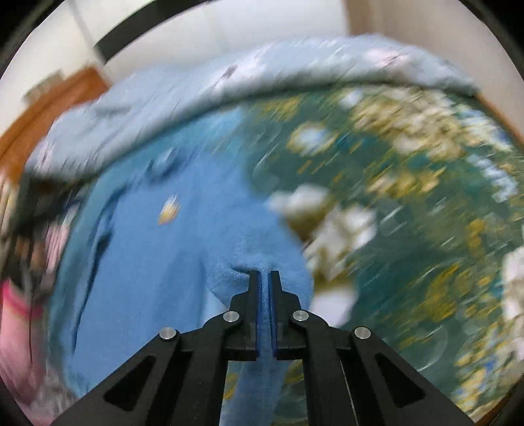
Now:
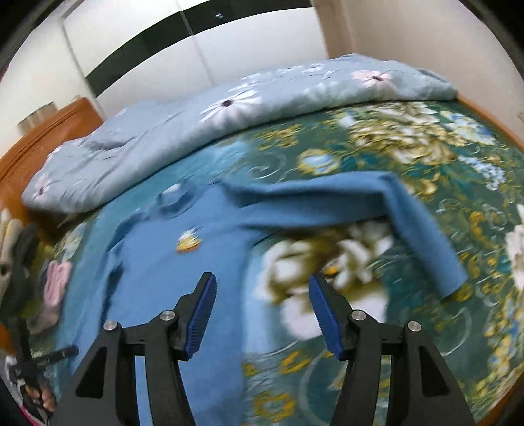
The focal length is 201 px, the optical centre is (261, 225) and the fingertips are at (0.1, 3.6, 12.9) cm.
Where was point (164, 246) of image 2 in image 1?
[148, 215]
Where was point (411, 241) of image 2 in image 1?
[396, 239]
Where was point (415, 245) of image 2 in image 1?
[399, 244]
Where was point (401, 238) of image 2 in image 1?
[385, 233]
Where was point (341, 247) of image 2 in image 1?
[317, 231]
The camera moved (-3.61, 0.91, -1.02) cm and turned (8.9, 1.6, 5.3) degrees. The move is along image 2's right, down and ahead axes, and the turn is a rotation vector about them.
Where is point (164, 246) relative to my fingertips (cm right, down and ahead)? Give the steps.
Match in image 1: (148, 215)
Lens distortion: too large to triangulate
Estimated depth ≈ 30.7 cm
Right of the camera ≈ -16.2 cm
Down from the camera ≈ 3.5 cm
Offset = (right, down, depth) - fingertips = (-16.2, 3.5, 30.7) - (0.1, 3.6, 12.9) = (-16.3, -0.1, 17.8) cm
Would closing now pinch that exact spot? no
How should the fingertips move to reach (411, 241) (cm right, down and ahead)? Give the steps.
Match in image 1: (396, 239)
Lens distortion: too large to triangulate
Estimated depth ≈ 17.2 cm
Right of the camera ≈ 16.1 cm
Down from the camera ≈ 1.8 cm
Offset = (right, down, depth) - fingertips = (16.1, 1.8, 17.2) - (0.1, 3.6, 12.9) = (16.0, -1.8, 4.3) cm
Would closing now pinch that exact spot? no
